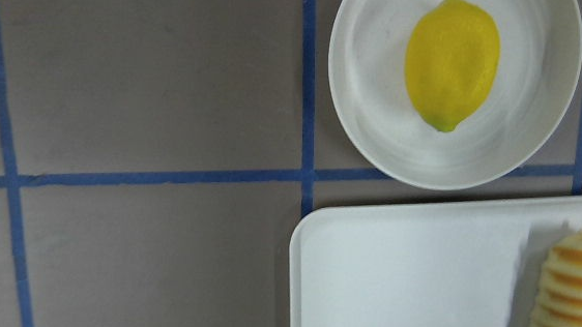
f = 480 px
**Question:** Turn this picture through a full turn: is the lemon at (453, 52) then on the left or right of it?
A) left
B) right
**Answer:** B) right

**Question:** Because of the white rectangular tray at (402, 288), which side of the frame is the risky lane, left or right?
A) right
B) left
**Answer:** A) right

